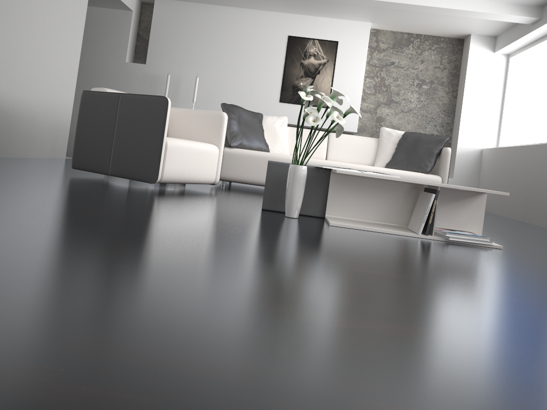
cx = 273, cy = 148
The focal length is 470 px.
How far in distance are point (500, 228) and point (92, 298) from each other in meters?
3.83

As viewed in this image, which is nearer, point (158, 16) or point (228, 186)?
point (228, 186)

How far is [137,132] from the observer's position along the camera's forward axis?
333 centimetres

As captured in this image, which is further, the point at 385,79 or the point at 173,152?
the point at 385,79

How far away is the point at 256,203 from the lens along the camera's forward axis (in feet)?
11.0

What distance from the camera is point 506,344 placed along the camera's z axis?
1012mm

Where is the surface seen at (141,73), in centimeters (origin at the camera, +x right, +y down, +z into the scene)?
(-198, -113, 709)

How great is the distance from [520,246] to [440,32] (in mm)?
4782

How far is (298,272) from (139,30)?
675 centimetres

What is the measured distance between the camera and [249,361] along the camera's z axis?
2.49 feet

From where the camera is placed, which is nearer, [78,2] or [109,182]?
[109,182]

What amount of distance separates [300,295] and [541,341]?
0.55 metres

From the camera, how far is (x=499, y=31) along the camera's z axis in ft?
21.4

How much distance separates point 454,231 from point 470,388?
6.90 ft

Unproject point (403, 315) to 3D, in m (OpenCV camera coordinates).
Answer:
(0.31, 0.40, 1.12)

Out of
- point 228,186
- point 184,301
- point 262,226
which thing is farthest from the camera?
point 228,186

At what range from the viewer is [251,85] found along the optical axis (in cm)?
699

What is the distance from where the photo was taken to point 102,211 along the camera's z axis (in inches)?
81.8

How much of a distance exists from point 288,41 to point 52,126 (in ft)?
11.3

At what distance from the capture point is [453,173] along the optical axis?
22.3 ft

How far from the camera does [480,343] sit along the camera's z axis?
100 cm

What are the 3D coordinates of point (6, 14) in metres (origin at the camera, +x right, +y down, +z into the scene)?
(-2.42, -1.22, 4.27)

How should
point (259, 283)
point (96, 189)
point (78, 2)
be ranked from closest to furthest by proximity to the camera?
1. point (259, 283)
2. point (96, 189)
3. point (78, 2)
